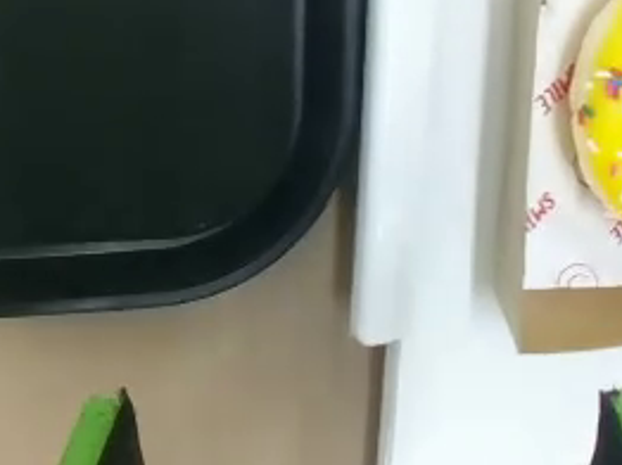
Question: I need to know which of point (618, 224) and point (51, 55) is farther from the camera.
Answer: point (618, 224)

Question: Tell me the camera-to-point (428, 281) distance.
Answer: approx. 11.1 in

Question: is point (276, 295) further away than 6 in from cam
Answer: yep

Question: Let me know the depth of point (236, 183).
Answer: approx. 10.2 in

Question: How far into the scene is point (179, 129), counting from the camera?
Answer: approx. 9.8 in

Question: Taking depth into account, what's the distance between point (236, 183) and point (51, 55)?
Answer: approx. 2.7 in

